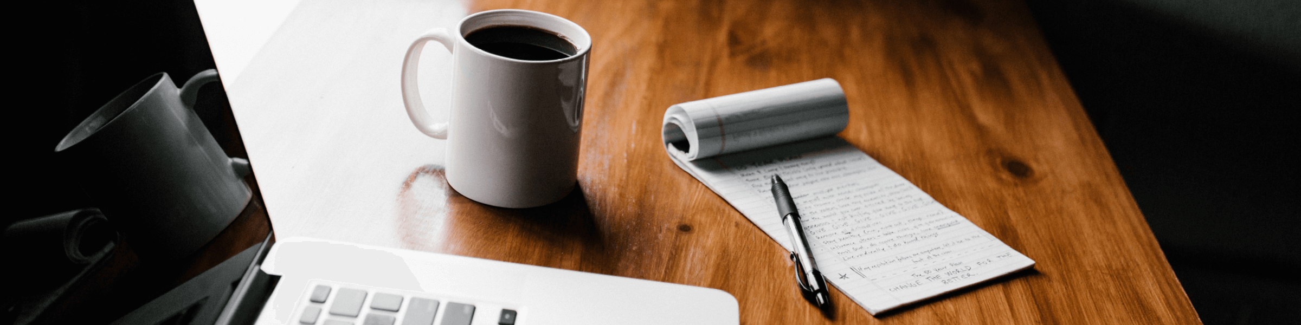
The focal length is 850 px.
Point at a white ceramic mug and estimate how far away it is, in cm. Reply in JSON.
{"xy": [506, 114], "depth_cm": 44.6}
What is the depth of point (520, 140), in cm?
45.7
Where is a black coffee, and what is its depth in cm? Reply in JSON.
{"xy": [521, 43], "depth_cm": 46.6}
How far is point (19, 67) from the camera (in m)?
0.261
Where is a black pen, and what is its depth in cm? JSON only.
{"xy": [800, 246], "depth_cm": 48.8}
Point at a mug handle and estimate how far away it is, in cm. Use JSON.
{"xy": [415, 89], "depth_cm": 49.2}
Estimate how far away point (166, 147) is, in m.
0.338
